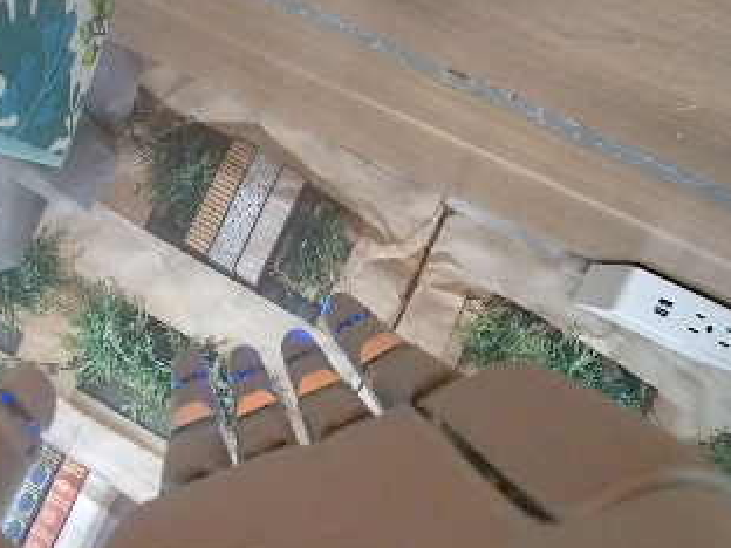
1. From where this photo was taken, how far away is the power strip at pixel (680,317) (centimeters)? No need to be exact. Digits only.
54
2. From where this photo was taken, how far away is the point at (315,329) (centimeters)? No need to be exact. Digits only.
55
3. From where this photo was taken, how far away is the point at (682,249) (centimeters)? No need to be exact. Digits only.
44
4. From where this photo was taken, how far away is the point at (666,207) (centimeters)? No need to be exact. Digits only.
37
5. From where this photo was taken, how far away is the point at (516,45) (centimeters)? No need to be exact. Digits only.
26
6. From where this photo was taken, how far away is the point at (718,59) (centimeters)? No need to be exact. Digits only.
22
